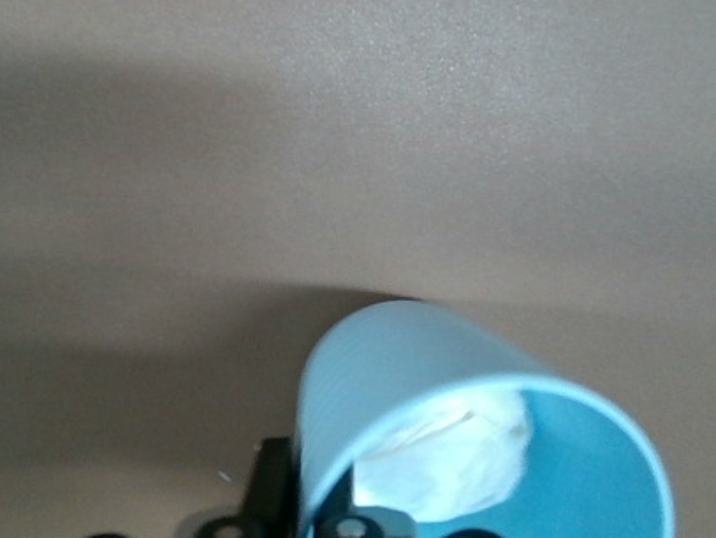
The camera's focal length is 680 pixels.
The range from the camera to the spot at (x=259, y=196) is 18.4 cm.
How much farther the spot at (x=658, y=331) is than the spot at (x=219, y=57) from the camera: 4.5 cm.
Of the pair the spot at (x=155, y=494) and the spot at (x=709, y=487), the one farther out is the spot at (x=709, y=487).
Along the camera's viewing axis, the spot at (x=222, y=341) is 19.2 cm out.
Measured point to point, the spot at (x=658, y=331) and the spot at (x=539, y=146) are 7.4 cm apart.
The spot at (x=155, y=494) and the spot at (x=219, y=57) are 12.6 cm apart.
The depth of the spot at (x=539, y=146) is 19.4 cm.
